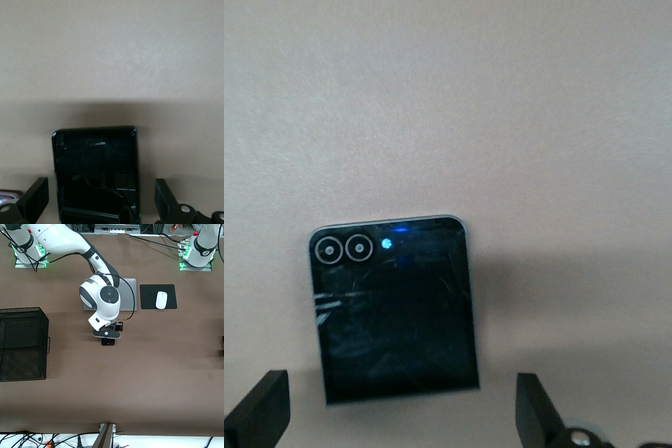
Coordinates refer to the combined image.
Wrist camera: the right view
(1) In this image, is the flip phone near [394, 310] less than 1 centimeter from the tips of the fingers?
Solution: Nope
